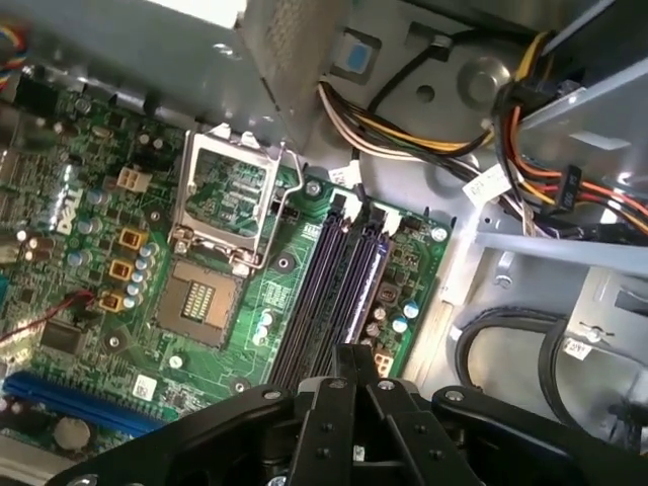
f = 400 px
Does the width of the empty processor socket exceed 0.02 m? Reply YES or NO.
YES

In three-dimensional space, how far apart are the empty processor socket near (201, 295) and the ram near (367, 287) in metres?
approx. 0.091 m

